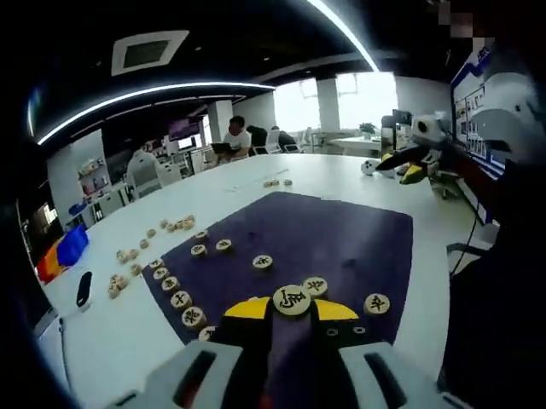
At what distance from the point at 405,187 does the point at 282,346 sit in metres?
0.545

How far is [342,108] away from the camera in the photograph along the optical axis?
4.072 meters

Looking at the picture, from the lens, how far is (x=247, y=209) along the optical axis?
0.418 metres

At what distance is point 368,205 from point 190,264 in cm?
37.0

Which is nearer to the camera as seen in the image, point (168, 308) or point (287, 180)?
point (168, 308)

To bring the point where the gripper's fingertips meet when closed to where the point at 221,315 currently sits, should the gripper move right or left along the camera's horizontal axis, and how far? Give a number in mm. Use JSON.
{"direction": "left", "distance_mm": 68}

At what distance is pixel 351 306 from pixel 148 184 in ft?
9.237

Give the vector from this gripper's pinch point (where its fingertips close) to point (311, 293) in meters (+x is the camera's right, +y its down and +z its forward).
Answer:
(0.029, 0.027, 0.052)

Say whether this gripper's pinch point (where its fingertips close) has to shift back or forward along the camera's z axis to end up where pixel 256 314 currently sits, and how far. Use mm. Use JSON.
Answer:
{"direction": "back", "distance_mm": 39}

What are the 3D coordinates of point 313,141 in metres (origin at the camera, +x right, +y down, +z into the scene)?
(0.769, -2.197, 4.681)

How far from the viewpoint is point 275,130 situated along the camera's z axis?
11.971ft

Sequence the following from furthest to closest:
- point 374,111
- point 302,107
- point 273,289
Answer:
1. point 302,107
2. point 374,111
3. point 273,289

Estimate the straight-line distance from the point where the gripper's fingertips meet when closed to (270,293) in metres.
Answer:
0.080

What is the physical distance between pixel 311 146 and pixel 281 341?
5.001 meters

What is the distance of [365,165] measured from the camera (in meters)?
0.587

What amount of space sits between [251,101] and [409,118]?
518.8 cm

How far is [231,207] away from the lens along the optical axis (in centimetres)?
43.9

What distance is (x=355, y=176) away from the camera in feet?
1.905

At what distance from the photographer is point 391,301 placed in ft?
0.519

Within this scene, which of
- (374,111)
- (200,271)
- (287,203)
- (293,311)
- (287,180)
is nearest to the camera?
(293,311)

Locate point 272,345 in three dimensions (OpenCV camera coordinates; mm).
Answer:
(-13, 117, 137)

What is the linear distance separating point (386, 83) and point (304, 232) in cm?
503.1

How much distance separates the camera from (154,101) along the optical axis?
3.039 meters

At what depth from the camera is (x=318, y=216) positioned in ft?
1.155

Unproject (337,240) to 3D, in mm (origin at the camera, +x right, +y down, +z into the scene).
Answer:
(80, 34, 271)

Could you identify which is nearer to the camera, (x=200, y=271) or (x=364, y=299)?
(x=364, y=299)
